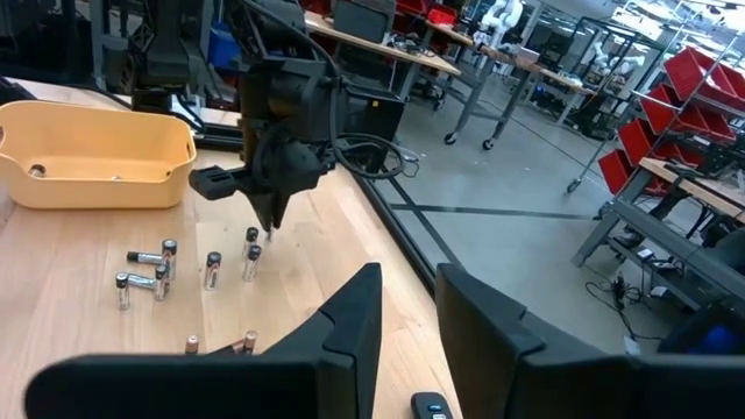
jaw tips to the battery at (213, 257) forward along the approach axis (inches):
10.1
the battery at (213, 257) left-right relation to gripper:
left
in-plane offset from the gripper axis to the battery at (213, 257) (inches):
7.1 left, then 5.0 down
